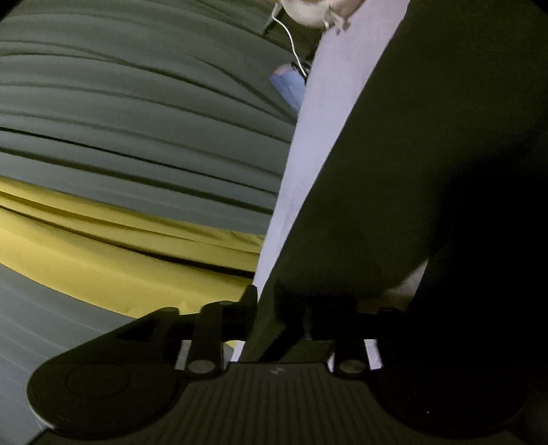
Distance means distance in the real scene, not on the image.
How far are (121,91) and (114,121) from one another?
0.431ft

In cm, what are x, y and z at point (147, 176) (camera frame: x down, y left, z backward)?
(-19.0, 45.2, -78.2)

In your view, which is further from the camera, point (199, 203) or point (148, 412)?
point (199, 203)

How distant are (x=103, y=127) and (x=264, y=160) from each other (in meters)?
0.639

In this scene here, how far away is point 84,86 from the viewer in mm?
637

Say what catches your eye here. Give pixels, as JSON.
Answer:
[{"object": "pant leg", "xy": [394, 171]}, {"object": "lilac cover", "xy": [329, 113]}]

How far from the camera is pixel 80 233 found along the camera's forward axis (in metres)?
0.699

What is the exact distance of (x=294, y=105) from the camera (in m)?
0.909

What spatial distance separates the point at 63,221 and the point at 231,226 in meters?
0.641

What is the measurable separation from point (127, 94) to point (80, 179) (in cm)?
36.1

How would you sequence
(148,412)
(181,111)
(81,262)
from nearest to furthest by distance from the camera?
(148,412) → (81,262) → (181,111)

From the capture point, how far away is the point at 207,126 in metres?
0.861

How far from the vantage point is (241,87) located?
91.4cm

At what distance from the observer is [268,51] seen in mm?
936

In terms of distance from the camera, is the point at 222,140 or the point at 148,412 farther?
the point at 222,140

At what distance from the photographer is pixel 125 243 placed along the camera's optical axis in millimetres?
762

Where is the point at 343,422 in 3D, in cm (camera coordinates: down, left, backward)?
(3.7, -1.3, -3.8)

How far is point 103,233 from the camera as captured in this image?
728mm
